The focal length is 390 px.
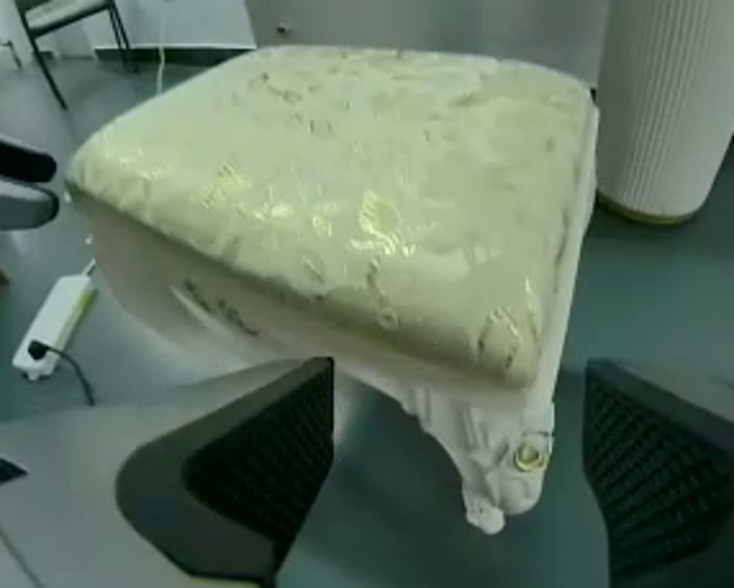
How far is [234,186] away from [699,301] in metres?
0.666

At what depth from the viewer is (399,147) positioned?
6.20 inches

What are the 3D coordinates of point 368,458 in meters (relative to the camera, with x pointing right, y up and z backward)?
(-0.003, -0.221, -0.539)

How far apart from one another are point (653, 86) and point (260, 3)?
2.283ft

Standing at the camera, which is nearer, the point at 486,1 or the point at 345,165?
the point at 345,165

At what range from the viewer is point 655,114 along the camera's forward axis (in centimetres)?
43.8

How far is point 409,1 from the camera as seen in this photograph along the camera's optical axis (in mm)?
594

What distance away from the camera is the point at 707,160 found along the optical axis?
46.3 centimetres

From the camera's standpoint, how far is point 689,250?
54.4 centimetres

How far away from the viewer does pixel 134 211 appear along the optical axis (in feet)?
0.575

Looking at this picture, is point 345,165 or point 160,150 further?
point 160,150

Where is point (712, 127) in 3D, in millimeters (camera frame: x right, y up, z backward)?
(537, 230, -415)

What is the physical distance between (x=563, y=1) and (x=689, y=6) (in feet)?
1.526

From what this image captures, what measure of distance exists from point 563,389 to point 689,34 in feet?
1.759

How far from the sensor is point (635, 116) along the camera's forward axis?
0.461 metres

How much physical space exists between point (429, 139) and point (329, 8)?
0.581 meters

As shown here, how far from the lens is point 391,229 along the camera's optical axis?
0.497 feet

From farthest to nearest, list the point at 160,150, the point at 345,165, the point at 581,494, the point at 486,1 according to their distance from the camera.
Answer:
the point at 486,1, the point at 581,494, the point at 160,150, the point at 345,165

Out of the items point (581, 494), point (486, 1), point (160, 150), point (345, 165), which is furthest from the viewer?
point (486, 1)

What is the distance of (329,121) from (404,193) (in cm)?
5.0

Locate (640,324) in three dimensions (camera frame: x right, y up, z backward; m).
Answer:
(0.400, -0.069, -0.506)

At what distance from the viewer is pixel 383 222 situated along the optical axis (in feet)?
0.503
